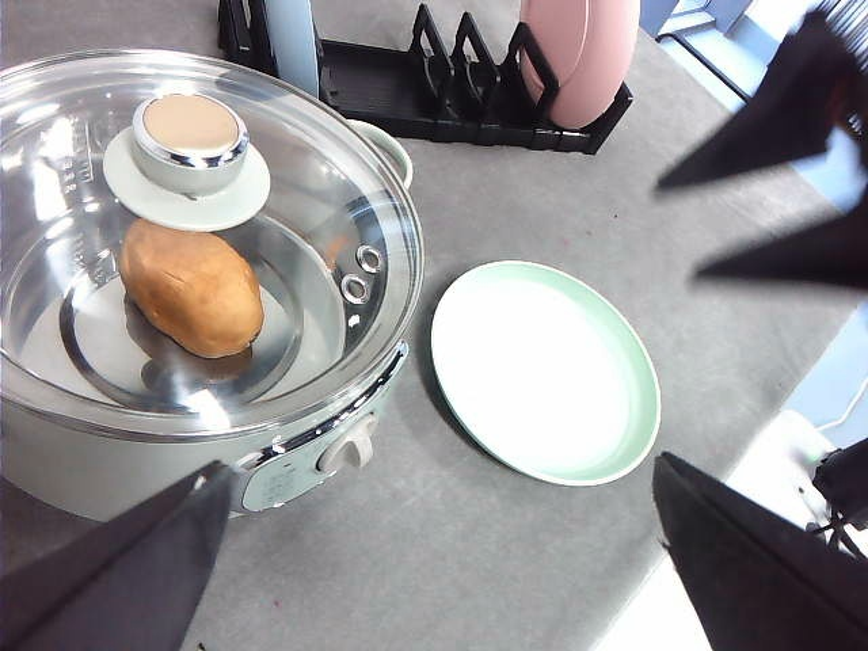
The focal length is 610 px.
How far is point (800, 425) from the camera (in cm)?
59.3
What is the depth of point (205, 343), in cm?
34.9
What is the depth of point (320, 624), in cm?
35.7
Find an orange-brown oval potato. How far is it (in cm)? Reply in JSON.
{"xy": [191, 288], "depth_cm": 33.3}
